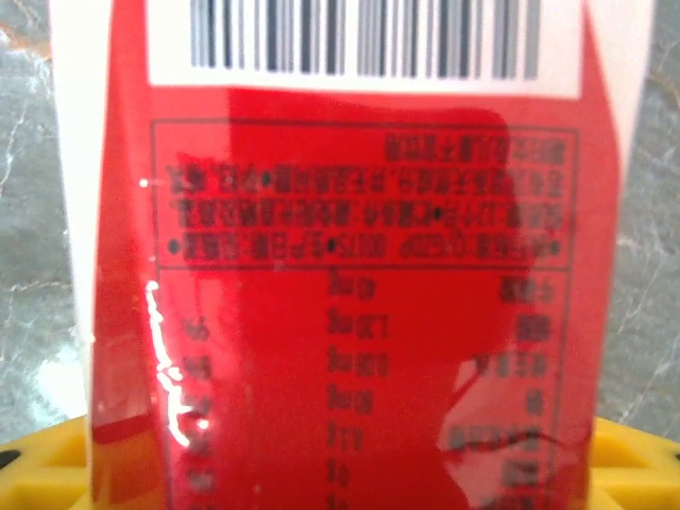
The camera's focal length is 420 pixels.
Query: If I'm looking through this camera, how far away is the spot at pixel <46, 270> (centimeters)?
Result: Approximately 9.7 centimeters.
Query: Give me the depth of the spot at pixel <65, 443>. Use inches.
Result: 2.6 inches from the camera.
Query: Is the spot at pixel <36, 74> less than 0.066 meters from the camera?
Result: no
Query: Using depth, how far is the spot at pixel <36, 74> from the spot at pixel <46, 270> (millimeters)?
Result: Just about 44 millimeters.
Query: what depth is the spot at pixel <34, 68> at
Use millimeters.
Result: About 92 millimeters.
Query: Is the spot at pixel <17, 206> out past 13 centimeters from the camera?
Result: no
